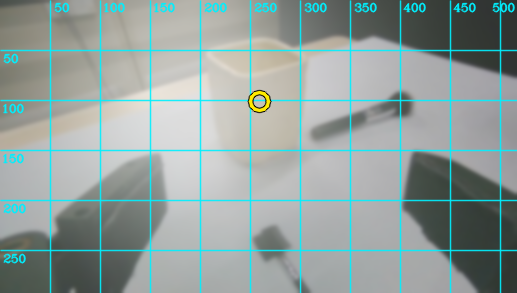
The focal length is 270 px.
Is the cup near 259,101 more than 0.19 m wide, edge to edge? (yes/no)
No.
